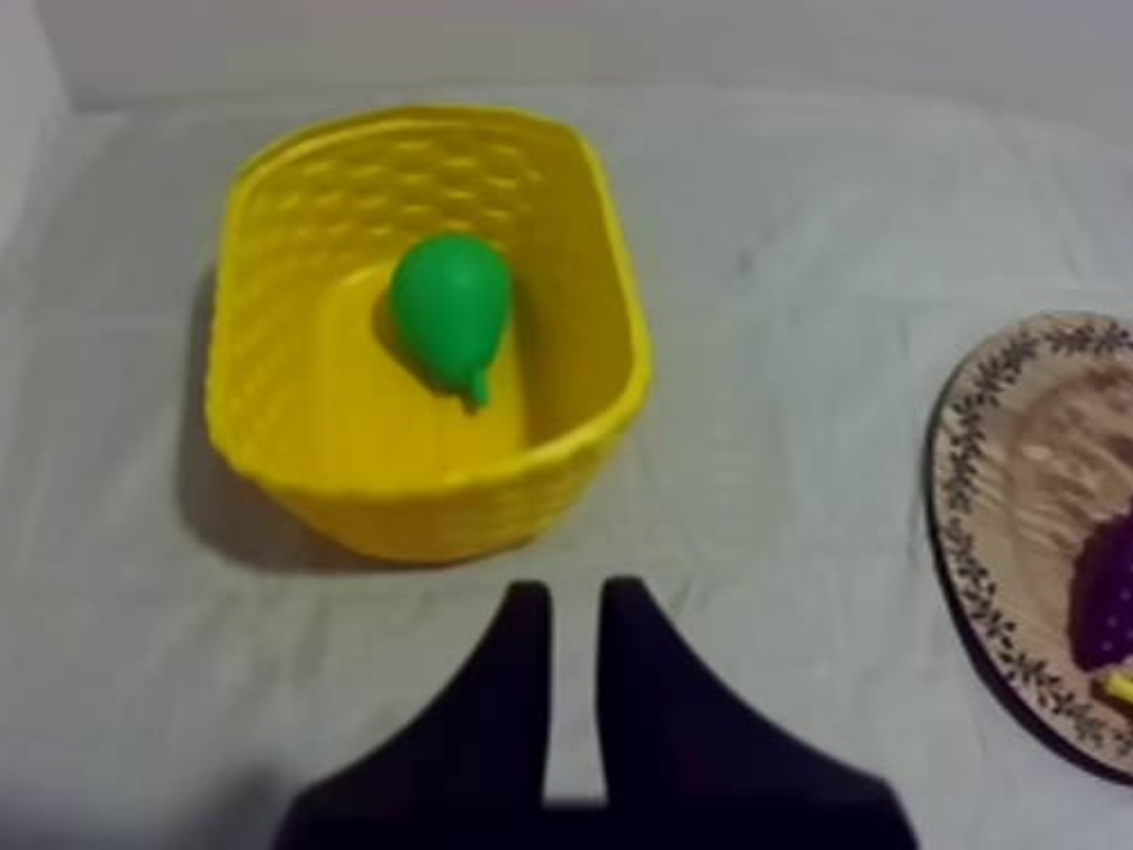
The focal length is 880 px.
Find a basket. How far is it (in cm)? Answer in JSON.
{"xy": [390, 496], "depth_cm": 33.5}
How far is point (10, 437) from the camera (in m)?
0.466
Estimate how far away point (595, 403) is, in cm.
41.0
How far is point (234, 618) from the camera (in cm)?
41.8
